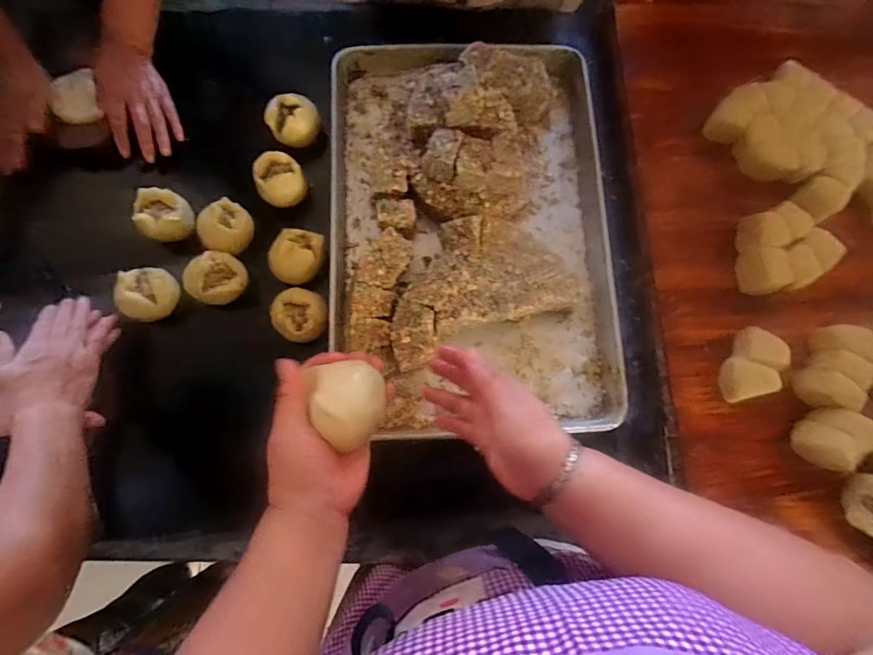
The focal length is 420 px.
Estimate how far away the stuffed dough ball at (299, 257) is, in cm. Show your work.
Edge pixels: (267, 257), (325, 257)
Physical size ≈ 8.4 cm
Apparent size = 325 - 267 = 58 px
Depth = focal length × physical size / apparent size = 420 × 8.4 / 58 = 60.8 cm
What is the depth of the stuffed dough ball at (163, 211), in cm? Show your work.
Edge pixels: (131, 214), (195, 215)
Physical size ≈ 9.2 cm
Apparent size = √((195 - 131)² + (215 - 214)²) = 64 px
Depth = focal length × physical size / apparent size = 420 × 9.2 / 64 = 60.4 cm
